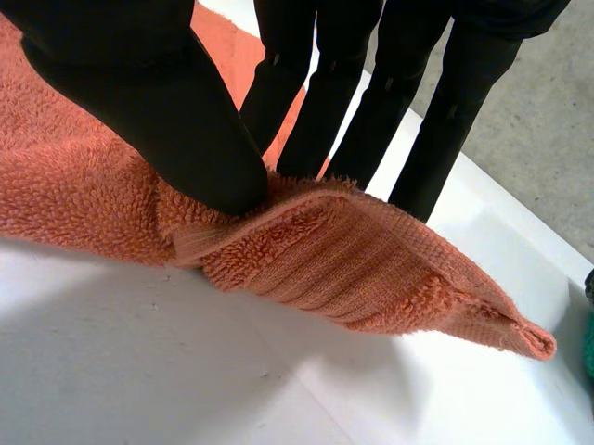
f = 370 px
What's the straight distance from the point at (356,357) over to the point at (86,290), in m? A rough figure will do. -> Estimated: 0.10 meters.
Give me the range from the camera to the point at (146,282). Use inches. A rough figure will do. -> About 5 inches from the camera.
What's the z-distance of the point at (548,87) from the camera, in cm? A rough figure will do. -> Close to 50 centimeters.
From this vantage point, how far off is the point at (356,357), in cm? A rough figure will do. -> It's 15 centimeters away.
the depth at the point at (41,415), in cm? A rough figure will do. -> About 9 centimeters from the camera.
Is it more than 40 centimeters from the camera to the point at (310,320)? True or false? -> false
